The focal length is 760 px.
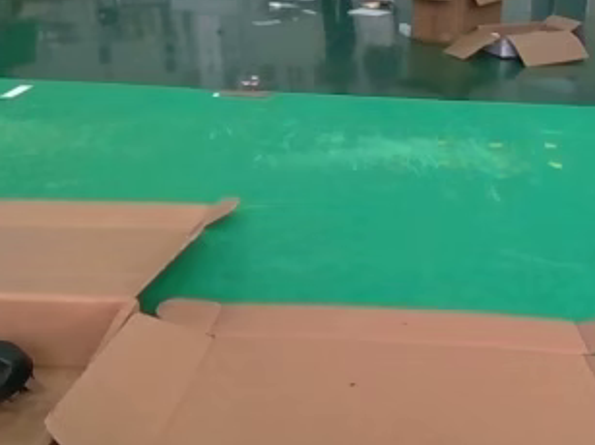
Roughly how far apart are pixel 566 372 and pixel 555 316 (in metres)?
0.094

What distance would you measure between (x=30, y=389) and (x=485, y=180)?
0.441 metres

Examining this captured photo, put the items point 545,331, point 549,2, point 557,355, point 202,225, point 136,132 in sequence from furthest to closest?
point 549,2
point 136,132
point 202,225
point 545,331
point 557,355

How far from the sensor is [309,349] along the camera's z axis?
0.451m

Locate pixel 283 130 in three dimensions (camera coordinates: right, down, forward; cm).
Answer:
(-1.3, -10.1, 86.5)

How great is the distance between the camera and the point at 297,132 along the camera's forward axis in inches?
33.73

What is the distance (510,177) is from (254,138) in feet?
0.919

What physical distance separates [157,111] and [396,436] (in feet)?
2.160

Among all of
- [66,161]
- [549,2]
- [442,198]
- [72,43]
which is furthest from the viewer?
[549,2]

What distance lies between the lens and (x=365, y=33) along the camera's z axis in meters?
4.218

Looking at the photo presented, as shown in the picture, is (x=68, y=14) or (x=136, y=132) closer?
(x=136, y=132)

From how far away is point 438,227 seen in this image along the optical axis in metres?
0.631

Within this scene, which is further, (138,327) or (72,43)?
(72,43)

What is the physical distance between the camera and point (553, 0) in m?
4.812

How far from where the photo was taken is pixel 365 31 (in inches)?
167.87

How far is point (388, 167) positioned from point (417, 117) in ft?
0.550

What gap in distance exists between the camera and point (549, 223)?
2.056 feet

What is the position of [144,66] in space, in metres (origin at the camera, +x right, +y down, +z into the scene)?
(-0.711, -0.729, 3.740)

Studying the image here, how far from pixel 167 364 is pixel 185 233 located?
0.690 ft

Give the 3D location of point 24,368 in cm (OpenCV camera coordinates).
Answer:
(-15.5, 8.4, 44.6)

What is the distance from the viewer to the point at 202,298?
541mm

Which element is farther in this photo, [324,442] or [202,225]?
[202,225]

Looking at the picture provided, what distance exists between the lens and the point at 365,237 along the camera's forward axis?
617 mm
